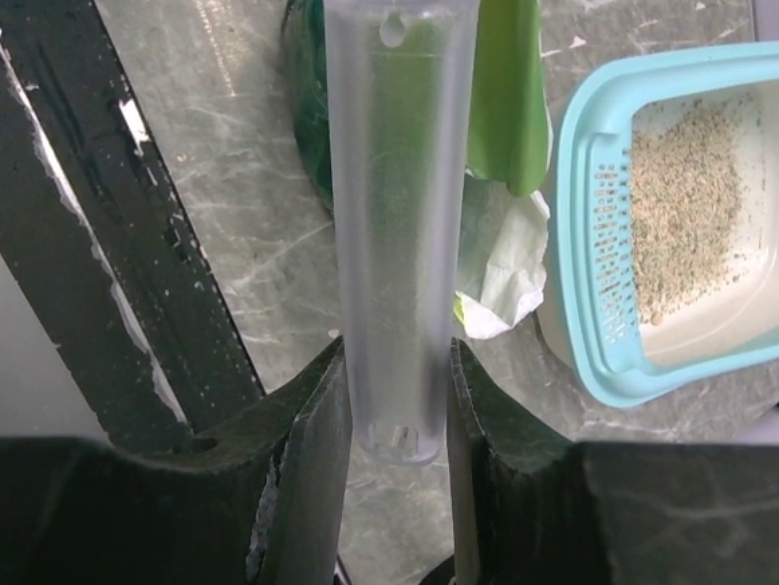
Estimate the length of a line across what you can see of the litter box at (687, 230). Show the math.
True span: about 31.3 cm
Endpoints: (687, 50), (687, 381)
Span in pixels = 381 - 50 = 331 px
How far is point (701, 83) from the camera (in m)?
0.452
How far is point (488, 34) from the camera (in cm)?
17.9
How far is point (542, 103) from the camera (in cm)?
18.1
